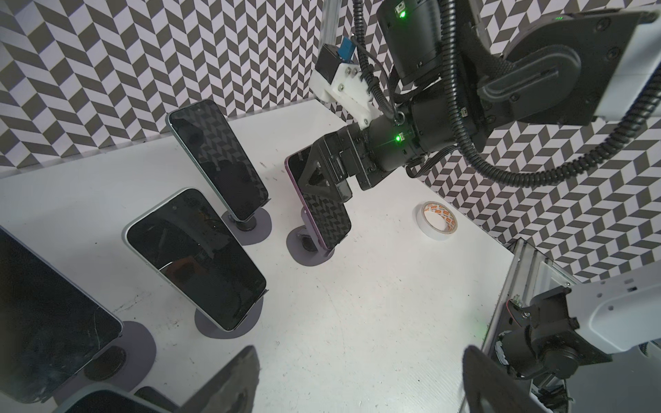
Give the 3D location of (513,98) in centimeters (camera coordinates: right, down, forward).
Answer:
(11.6, -8.9, 17.2)

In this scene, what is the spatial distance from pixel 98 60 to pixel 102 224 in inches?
9.93

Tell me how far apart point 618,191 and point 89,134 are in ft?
3.236

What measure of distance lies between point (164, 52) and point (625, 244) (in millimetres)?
968

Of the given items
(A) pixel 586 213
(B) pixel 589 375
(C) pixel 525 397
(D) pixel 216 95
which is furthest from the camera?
(D) pixel 216 95

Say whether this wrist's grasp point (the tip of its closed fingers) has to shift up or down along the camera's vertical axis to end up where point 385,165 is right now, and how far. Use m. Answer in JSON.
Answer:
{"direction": "up", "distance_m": 0.114}

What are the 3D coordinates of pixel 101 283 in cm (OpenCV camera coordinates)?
(-33.7, 7.1, 30.4)

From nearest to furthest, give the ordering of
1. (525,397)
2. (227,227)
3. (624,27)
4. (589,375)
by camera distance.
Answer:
1. (525,397)
2. (624,27)
3. (227,227)
4. (589,375)

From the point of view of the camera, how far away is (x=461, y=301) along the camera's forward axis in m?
0.441

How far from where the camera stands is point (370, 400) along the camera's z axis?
1.013 feet

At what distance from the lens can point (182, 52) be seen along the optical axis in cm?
45.0

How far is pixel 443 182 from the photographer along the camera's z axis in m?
0.654

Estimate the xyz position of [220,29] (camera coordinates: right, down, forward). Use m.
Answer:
(-0.279, -0.378, 0.476)

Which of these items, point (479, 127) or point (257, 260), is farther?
point (257, 260)

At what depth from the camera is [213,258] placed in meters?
0.244

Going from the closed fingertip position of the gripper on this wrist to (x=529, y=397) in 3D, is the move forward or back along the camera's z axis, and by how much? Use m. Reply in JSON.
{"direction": "back", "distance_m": 0.031}

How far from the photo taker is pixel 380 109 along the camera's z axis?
241 millimetres

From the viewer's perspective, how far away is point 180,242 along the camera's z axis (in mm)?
217

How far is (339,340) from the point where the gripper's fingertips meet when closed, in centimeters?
27.0

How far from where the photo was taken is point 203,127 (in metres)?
0.296

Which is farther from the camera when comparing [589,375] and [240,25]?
[240,25]

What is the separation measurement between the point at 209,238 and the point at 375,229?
313 millimetres

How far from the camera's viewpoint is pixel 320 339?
33.5 cm

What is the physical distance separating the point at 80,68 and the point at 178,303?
0.385m

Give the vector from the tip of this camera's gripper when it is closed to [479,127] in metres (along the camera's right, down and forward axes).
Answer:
(0.106, -0.130, 0.104)

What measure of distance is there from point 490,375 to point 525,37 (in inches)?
8.29

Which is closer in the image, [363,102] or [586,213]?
[363,102]
